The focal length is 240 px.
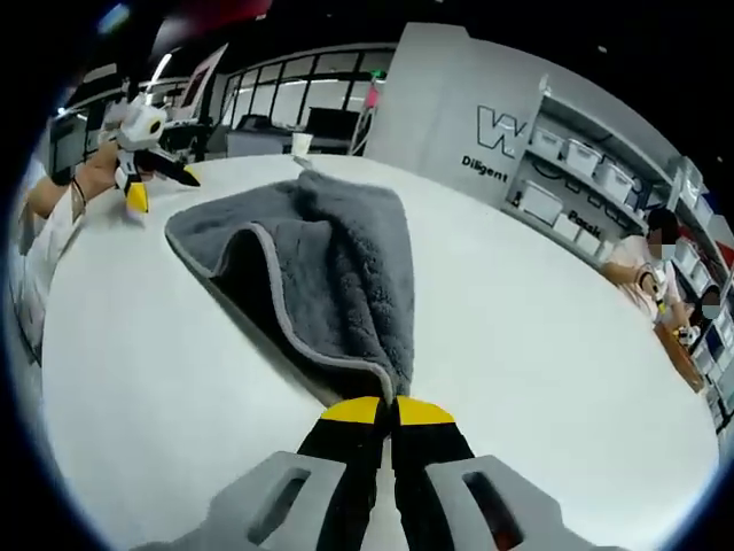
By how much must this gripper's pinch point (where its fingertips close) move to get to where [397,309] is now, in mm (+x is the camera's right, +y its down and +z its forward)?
(-1, -41, 18)

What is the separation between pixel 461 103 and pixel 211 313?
2.865 metres

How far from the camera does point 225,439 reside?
0.267 feet

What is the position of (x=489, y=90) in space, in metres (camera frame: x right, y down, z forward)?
(1.152, -2.085, 1.755)

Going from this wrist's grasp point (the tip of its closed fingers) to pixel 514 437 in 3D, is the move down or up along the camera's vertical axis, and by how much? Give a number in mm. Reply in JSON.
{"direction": "down", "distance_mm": 46}

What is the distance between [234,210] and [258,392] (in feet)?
0.776

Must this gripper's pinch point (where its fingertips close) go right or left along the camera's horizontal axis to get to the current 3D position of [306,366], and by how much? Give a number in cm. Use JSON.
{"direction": "left", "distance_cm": 5.5}

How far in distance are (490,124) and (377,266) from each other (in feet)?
8.951

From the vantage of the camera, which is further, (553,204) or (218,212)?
(553,204)

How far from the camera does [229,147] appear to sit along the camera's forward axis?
208.2 centimetres

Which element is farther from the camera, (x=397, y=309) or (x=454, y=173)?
(x=454, y=173)

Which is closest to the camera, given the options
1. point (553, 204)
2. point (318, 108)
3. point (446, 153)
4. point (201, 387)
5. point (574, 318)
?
point (201, 387)

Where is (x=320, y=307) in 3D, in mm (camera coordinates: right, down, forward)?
(-38, 14, 150)

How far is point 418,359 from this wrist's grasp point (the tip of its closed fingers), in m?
0.038

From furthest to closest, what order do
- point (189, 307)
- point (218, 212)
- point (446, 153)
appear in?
1. point (446, 153)
2. point (218, 212)
3. point (189, 307)

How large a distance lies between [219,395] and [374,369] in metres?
0.086

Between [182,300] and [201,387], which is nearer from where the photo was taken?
[201,387]

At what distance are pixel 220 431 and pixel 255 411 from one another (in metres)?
0.023

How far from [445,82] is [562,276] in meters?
2.608

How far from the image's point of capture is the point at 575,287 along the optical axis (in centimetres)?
43.0

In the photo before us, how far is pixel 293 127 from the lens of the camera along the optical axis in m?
2.369

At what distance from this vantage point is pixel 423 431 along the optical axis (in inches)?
3.00

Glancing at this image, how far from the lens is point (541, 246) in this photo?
0.643 metres

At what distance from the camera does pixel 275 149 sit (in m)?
1.829

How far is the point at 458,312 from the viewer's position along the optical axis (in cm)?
22.2

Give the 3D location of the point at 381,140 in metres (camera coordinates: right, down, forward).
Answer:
(0.004, -1.649, 2.406)

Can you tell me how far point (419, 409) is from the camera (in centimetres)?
9.3
